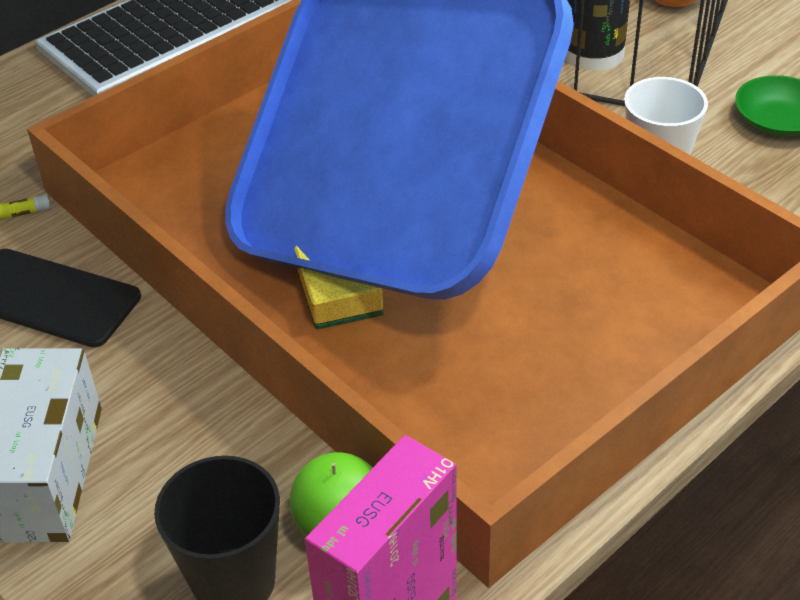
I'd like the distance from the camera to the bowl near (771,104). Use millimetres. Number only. 1270
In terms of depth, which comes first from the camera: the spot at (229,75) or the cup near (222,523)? cup near (222,523)
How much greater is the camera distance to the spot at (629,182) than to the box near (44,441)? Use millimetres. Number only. 265
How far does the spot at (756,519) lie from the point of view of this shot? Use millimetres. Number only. 1859
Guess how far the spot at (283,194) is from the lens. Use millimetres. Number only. 1122
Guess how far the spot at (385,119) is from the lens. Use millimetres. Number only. 1082
